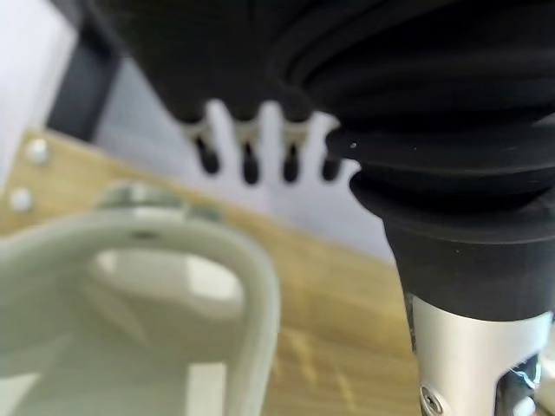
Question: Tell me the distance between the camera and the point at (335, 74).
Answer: Around 6.3 centimeters

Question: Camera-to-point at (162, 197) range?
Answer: Around 12.8 centimeters

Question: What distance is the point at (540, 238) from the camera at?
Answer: Around 6.0 centimeters

